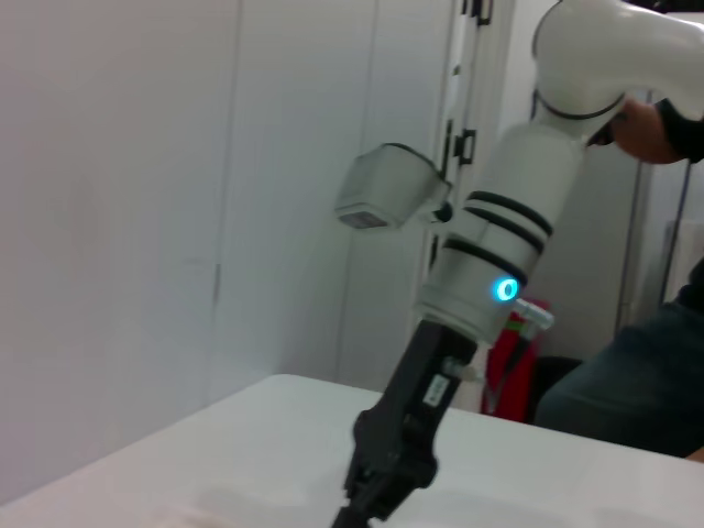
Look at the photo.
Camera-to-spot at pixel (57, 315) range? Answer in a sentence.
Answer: The spot at pixel (57, 315) has a depth from the camera of 547 mm.
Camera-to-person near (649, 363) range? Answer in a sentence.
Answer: The person near (649, 363) has a depth from the camera of 1193 mm.
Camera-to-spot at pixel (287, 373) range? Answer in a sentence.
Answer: The spot at pixel (287, 373) has a depth from the camera of 978 mm.
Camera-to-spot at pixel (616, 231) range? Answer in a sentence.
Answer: The spot at pixel (616, 231) has a depth from the camera of 3113 mm.
